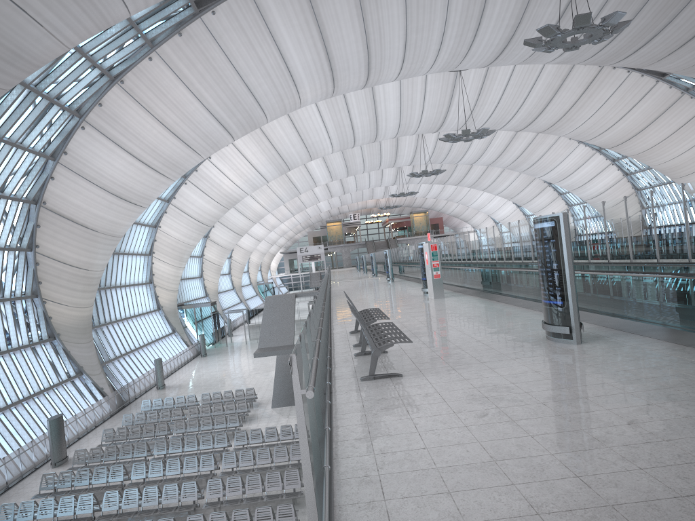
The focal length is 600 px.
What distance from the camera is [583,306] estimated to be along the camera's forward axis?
1085 centimetres

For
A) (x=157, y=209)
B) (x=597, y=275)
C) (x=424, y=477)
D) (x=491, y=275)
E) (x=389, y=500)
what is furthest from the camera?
(x=157, y=209)

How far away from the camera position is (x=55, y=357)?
2958 centimetres

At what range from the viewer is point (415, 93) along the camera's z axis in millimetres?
45148

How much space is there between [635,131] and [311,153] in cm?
2654

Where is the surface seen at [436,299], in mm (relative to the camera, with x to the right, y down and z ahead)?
(2825, 1235, 19049)

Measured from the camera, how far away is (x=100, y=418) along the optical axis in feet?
95.9

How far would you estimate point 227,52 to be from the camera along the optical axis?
87.7 ft

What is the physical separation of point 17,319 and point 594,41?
27755 millimetres

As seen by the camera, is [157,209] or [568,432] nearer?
[568,432]

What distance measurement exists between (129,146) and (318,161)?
36.7 meters

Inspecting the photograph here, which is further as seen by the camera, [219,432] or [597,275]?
[219,432]

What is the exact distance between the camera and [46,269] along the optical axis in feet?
96.0

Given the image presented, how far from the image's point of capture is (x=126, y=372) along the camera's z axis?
119 ft

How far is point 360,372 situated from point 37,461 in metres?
20.0

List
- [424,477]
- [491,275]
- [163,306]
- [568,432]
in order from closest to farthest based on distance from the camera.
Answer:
[424,477] < [568,432] < [491,275] < [163,306]

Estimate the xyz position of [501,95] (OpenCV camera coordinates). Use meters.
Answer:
(11.85, -12.69, 46.39)

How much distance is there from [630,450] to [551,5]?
95.4 ft

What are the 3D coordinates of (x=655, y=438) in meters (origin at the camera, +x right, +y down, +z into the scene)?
(2.25, 1.30, 4.39)

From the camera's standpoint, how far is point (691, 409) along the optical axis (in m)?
4.99

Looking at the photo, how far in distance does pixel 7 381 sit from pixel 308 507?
2600 cm

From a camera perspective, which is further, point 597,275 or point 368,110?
point 368,110

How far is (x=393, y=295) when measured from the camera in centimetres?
2325
